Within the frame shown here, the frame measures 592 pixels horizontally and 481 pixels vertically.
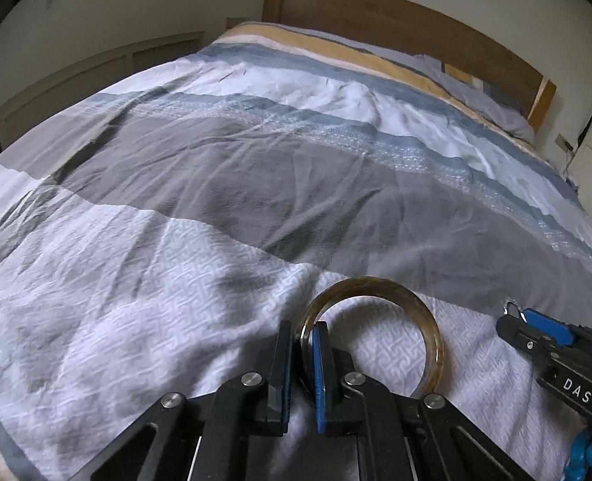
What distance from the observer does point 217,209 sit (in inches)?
6.47

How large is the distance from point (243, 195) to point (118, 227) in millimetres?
91

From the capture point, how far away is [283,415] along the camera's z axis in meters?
0.06

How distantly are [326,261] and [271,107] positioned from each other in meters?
0.26

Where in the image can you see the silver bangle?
(508,307)

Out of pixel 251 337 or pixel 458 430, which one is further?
pixel 251 337

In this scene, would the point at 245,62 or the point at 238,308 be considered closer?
the point at 238,308

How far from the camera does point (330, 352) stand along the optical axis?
0.09 m

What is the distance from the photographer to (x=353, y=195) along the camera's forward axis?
200 mm

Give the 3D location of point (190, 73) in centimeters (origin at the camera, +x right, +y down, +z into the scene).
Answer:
(-23.3, -37.2, 44.7)

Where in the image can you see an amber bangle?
(422, 318)

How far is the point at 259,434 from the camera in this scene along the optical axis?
0.06 metres

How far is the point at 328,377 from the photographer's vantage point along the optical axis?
7.6 cm

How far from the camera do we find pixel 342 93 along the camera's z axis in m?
0.44

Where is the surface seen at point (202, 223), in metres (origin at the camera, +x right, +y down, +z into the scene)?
(-0.058, -0.011, 0.153)

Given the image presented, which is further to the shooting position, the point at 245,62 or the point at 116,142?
the point at 245,62

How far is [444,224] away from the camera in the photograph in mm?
196

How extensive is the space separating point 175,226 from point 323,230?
0.10 m

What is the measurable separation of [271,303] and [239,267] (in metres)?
0.03
